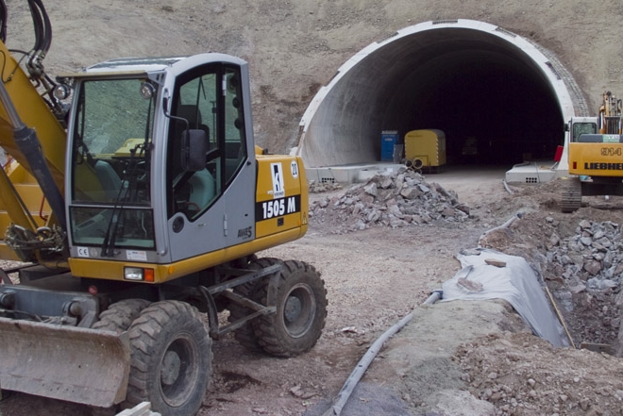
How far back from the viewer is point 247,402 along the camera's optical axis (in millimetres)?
5708

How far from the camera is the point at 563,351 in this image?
20.9 feet

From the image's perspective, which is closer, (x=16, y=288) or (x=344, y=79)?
(x=16, y=288)

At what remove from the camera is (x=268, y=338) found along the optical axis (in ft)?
21.1

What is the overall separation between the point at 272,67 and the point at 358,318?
18.3 meters

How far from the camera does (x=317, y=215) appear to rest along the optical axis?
15.7 metres

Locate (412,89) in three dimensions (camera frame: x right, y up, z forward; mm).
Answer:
(4071, 4769, 28480)

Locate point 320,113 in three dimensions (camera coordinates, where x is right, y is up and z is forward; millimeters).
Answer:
(280, 2898, 21957)

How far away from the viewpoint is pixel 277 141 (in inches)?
910

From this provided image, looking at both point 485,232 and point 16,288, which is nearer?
point 16,288

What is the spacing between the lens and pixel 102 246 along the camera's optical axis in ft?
16.8

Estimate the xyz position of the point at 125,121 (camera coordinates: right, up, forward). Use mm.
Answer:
(-1329, 623, 5191)

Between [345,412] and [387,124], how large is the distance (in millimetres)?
22750

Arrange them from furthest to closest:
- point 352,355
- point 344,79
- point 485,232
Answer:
1. point 344,79
2. point 485,232
3. point 352,355

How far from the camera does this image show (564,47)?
73.8ft

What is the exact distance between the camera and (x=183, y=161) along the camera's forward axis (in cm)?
490

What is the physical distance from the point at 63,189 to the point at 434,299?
4687 mm

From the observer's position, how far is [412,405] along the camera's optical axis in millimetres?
5470

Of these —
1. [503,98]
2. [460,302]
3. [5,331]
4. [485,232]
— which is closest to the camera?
[5,331]

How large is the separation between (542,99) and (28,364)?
32.9 meters

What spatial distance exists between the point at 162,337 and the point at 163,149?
1260 mm

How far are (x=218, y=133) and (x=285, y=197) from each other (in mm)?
1210

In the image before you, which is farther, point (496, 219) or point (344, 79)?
point (344, 79)
